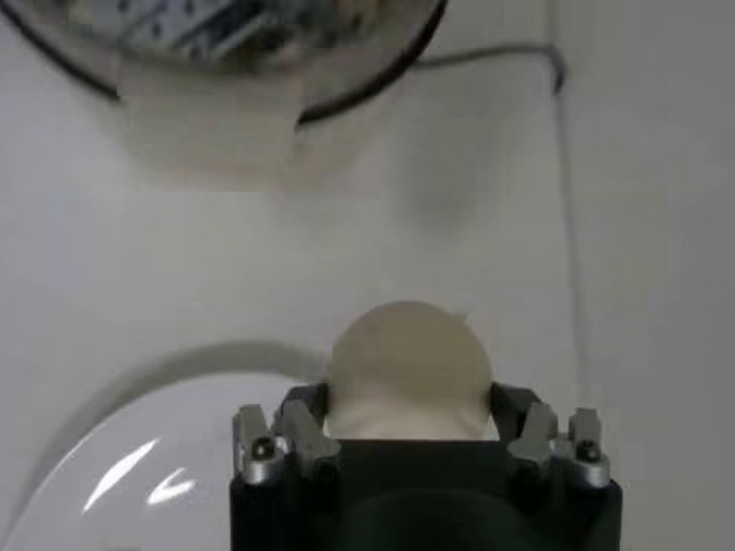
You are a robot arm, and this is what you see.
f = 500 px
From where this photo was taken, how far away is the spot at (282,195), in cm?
44.8 cm
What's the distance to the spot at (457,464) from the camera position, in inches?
6.0 in
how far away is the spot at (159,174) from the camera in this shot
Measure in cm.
43.1 cm
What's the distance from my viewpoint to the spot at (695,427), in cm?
35.2 cm
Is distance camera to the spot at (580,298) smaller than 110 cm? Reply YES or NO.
YES
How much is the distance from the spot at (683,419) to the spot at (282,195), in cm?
37.3 cm
